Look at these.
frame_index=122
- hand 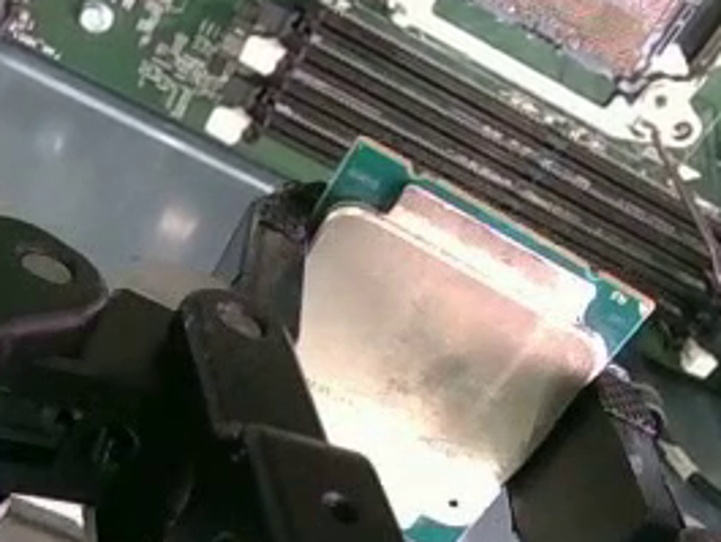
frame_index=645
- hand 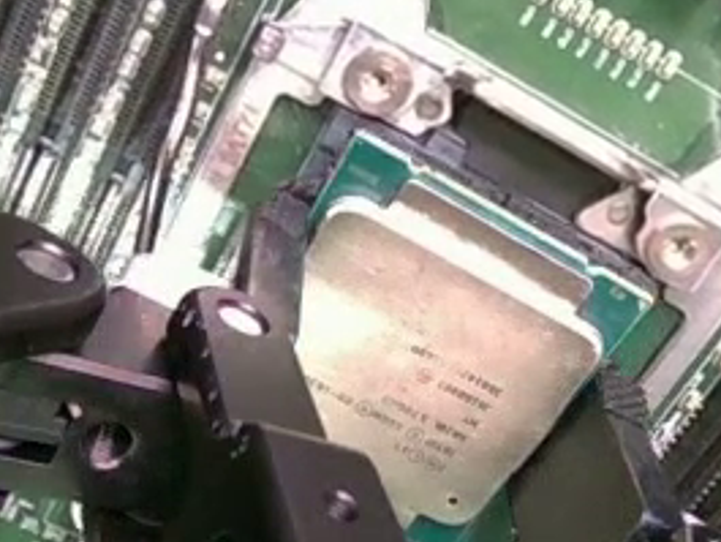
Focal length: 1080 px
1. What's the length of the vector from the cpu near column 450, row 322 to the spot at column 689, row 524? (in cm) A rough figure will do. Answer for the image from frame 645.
Roughly 4 centimetres.
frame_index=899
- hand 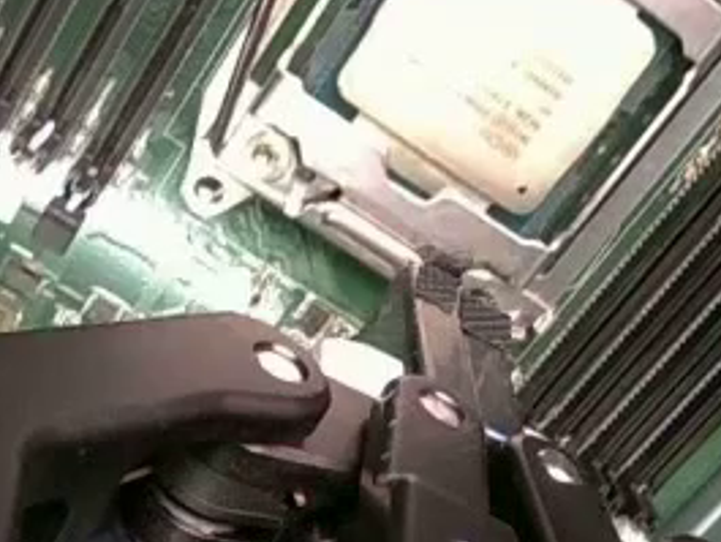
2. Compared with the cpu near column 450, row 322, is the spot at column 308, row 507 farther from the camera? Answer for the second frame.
Nope.
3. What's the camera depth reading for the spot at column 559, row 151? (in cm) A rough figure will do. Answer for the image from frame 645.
Its depth is about 15 centimetres.
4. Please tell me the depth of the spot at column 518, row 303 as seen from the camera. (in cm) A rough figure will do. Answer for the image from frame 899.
20 centimetres, roughly.
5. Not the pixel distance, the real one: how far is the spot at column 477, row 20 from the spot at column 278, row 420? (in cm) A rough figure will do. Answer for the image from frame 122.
About 19 centimetres.
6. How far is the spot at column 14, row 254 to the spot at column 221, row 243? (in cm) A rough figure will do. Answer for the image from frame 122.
Approximately 16 centimetres.
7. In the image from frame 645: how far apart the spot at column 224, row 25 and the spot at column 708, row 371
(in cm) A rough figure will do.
They're about 8 centimetres apart.
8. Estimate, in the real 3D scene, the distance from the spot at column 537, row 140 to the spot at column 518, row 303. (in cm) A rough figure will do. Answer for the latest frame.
It's about 3 centimetres.
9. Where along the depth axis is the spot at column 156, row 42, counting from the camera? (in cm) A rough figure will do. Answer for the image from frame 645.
It's 14 centimetres away.
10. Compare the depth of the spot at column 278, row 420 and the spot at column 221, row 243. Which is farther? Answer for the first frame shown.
Probably the spot at column 221, row 243.
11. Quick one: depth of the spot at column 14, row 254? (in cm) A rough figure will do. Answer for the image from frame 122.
Roughly 11 centimetres from the viewpoint.
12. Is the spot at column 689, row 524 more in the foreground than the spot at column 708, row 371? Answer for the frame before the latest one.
Yep.
